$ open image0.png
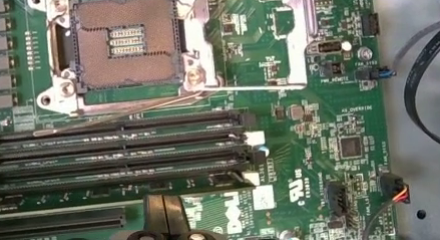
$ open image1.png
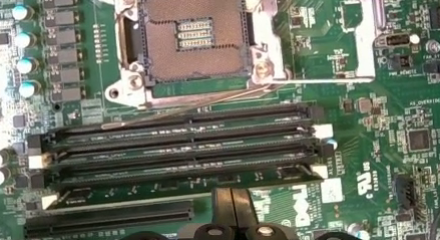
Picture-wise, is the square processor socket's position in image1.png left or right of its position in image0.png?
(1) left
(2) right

(2) right

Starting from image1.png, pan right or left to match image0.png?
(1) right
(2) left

(1) right

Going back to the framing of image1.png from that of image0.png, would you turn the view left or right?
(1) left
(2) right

(1) left

